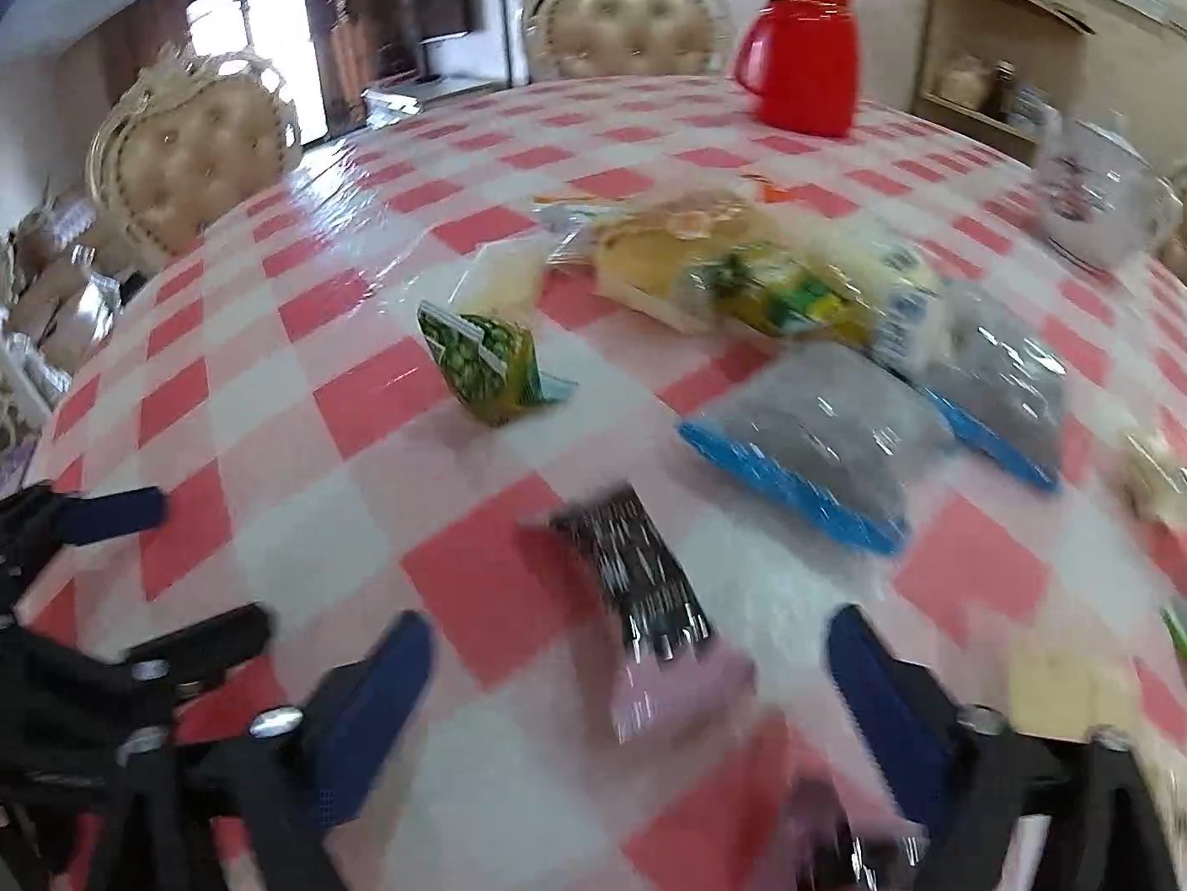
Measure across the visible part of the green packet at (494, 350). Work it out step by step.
Actual size: about 3.3 cm
Edge pixels: (451, 388), (522, 327)
Size in pixels = sqrt((522 - 451)^2 + (388 - 327)^2) = 94 px
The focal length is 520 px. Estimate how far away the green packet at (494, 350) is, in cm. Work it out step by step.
Distance from the camera = focal length * actual size / size in pixels = 520 * 3.3 / 94 = 18.3 cm
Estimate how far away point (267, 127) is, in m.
0.750
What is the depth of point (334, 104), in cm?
320.1
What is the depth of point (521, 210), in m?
0.321
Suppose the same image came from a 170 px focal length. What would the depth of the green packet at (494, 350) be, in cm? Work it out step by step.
Distance from the camera = focal length * actual size / size in pixels = 170 * 3.3 / 94 = 6.0 cm
